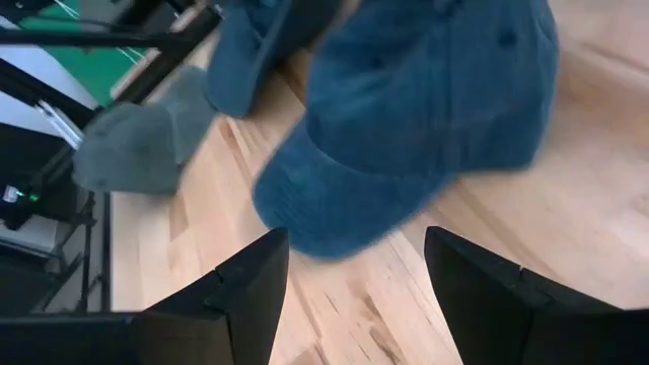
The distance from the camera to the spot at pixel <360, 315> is 8.7 in.
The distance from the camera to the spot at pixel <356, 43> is 10.1 in.
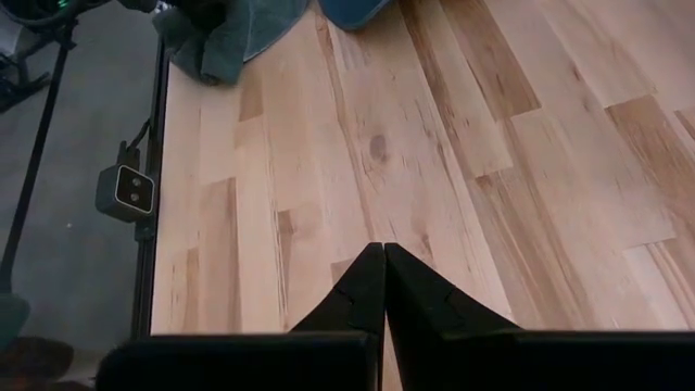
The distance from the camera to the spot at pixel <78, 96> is 79.6 in.
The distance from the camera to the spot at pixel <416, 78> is 14.4 in.
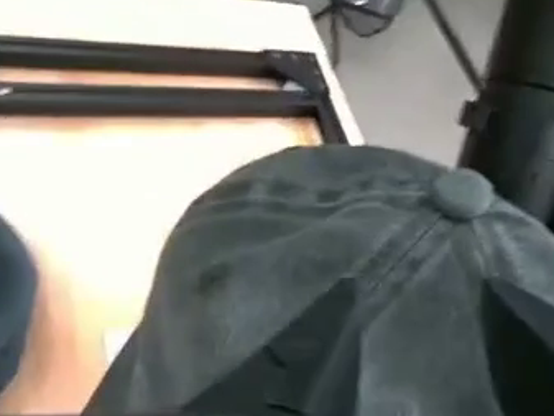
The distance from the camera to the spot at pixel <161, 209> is 17.7 in.
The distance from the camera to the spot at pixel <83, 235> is 16.6 in.
